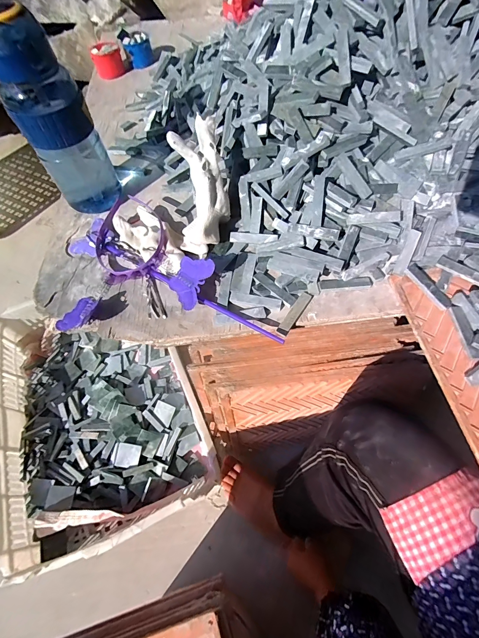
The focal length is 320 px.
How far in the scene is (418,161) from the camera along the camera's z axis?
406 millimetres

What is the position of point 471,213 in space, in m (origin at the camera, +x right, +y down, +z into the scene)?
(0.285, -0.129, 0.397)

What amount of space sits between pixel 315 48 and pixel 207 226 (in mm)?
249

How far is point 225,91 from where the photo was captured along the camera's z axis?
49.0 cm

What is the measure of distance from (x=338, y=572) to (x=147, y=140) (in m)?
0.879

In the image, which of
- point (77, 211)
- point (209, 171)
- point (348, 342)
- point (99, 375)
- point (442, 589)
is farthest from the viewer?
point (99, 375)

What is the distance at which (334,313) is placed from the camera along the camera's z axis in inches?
15.10

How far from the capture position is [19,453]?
0.686 m

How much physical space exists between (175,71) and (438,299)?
0.636 m

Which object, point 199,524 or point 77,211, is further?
point 199,524

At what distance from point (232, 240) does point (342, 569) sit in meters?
0.671

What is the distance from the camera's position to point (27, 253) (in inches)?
41.31

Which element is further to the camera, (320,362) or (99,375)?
(99,375)

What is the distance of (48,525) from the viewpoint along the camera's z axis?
1.954 ft

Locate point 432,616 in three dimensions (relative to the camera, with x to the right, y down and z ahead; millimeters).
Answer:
(175, 271, 294)

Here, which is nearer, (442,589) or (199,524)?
(442,589)

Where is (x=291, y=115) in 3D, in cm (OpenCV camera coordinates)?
(6.3, -24.7, 39.2)

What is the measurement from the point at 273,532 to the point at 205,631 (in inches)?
14.62

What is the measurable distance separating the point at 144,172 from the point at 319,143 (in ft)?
0.926

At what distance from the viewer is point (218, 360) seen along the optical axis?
1.806 feet

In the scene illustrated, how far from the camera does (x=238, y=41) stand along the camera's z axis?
1.502 ft

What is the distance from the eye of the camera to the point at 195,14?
0.800 m

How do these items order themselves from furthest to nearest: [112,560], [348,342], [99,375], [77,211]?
[99,375], [112,560], [348,342], [77,211]
